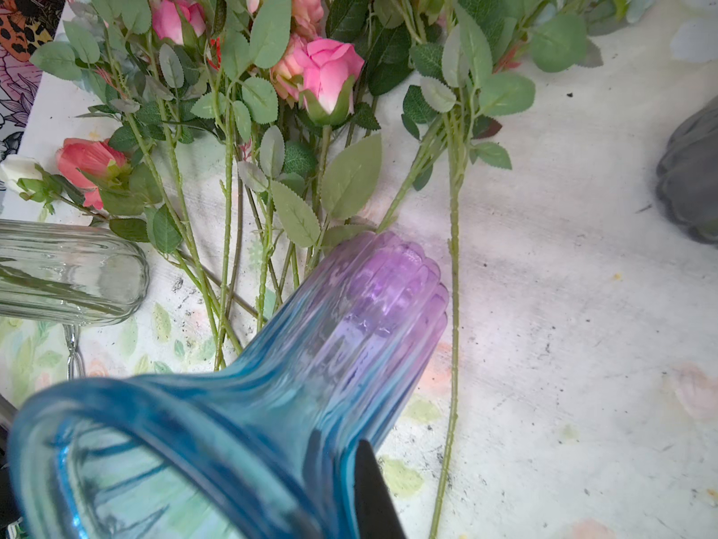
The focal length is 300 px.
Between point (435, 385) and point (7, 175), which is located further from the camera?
point (7, 175)

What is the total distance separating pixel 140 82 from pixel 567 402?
1.674ft

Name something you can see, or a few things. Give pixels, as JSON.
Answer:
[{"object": "blue-purple vase", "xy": [332, 350]}]

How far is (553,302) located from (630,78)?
6.85 inches

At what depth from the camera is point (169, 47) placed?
0.313 m

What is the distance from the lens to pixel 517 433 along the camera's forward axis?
9.65 inches

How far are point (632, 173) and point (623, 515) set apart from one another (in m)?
0.235

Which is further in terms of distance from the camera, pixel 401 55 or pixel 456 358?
pixel 401 55

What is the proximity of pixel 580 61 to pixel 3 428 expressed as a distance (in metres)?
0.729

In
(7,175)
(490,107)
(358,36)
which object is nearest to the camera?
(490,107)

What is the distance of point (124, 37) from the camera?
0.313 meters

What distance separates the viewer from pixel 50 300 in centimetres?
26.1

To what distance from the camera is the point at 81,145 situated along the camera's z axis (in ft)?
1.058

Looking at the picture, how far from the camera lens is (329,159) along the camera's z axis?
30.2 centimetres

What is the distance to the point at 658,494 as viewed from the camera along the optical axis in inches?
8.77

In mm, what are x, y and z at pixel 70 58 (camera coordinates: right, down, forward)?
(-335, -229, 333)

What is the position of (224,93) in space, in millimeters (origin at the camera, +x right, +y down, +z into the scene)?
(-117, -141, 256)

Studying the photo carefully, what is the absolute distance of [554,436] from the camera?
240 millimetres
